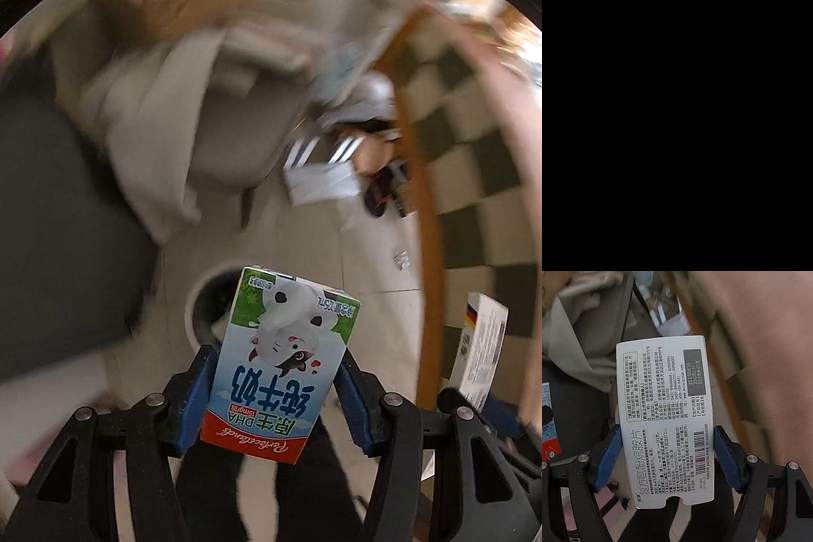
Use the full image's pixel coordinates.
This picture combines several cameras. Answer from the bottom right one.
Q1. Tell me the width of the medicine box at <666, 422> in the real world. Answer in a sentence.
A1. The medicine box at <666, 422> is roughly 6.8 centimetres across.

